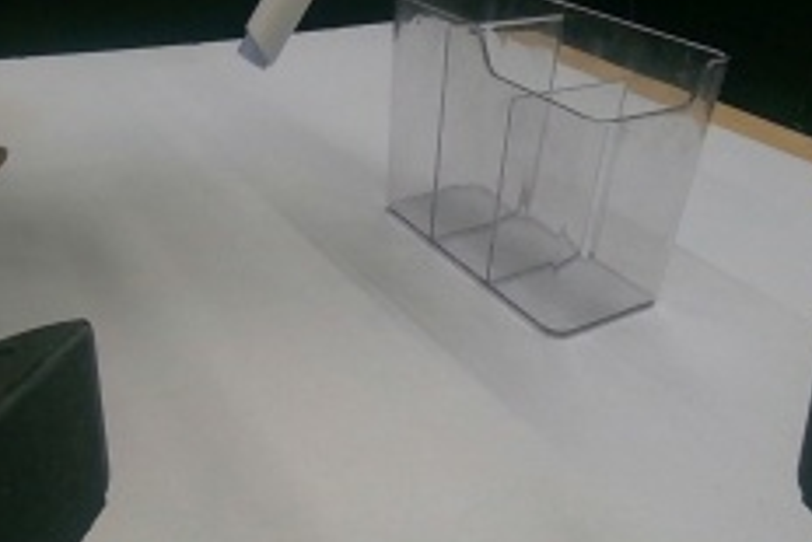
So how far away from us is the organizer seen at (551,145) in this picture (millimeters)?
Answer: 256 millimeters
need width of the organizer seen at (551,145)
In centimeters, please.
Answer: 13 centimeters
